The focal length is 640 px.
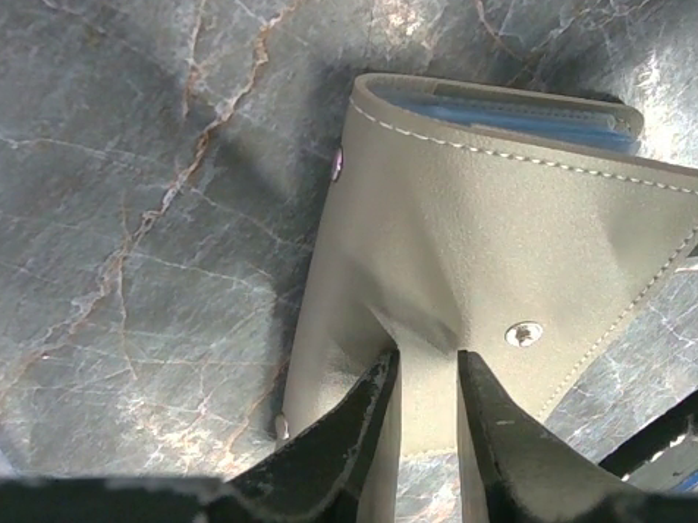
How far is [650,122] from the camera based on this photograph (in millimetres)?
151

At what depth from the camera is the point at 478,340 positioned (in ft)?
0.48

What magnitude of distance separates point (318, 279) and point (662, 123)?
0.10m

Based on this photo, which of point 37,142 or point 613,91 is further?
point 613,91

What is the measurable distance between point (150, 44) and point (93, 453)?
95mm

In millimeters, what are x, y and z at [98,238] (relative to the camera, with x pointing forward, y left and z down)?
(120, 44, -4)

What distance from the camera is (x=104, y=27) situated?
100 millimetres

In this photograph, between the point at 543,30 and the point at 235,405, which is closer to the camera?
the point at 543,30

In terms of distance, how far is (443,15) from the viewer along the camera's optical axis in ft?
0.38

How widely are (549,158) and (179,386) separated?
0.311 feet

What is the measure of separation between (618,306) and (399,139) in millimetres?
70

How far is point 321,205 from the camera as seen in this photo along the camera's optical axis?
0.433ft

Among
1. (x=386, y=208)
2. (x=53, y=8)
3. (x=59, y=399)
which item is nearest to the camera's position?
(x=53, y=8)

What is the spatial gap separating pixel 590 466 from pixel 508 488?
1.6cm

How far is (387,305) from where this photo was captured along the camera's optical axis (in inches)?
5.31

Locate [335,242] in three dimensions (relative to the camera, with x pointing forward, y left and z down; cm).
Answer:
(12.8, 0.2, -0.4)

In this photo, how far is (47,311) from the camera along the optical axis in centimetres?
12.5

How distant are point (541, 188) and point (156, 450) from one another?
0.360 ft

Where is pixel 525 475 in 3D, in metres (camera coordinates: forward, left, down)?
(0.075, -0.022, 0.026)

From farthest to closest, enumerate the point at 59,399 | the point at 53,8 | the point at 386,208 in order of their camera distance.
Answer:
the point at 59,399
the point at 386,208
the point at 53,8

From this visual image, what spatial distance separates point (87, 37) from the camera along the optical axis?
10.0 cm

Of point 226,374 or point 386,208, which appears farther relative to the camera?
point 226,374

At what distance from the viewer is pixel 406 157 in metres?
0.11
